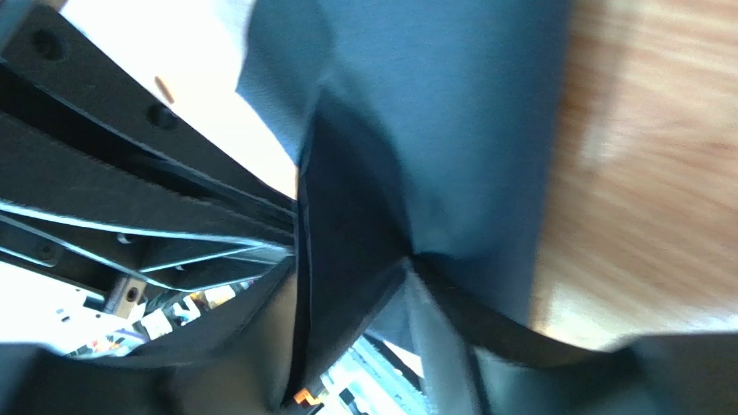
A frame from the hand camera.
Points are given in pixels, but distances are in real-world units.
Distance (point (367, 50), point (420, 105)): 1.9 centimetres
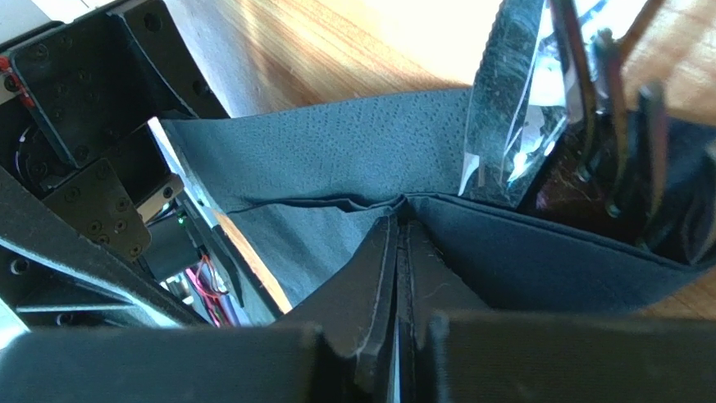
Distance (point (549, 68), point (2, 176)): 17.3 centimetres
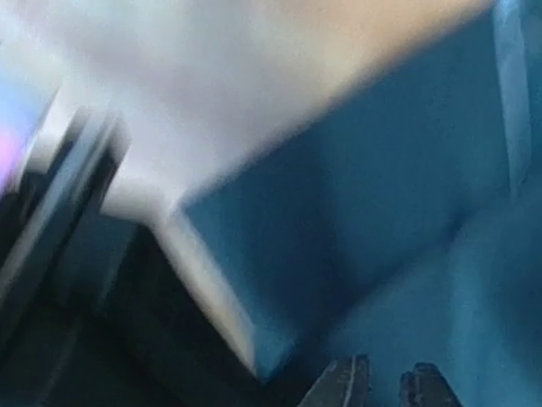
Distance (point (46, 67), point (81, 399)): 18.1 centimetres
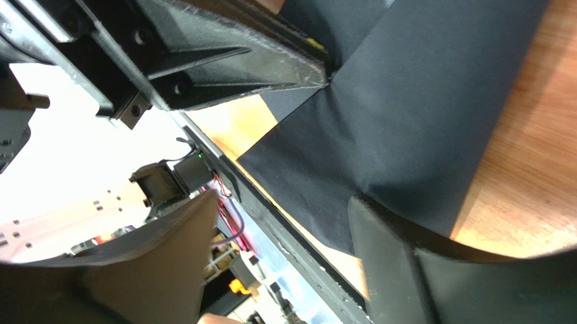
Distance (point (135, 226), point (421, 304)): 48.1 centimetres
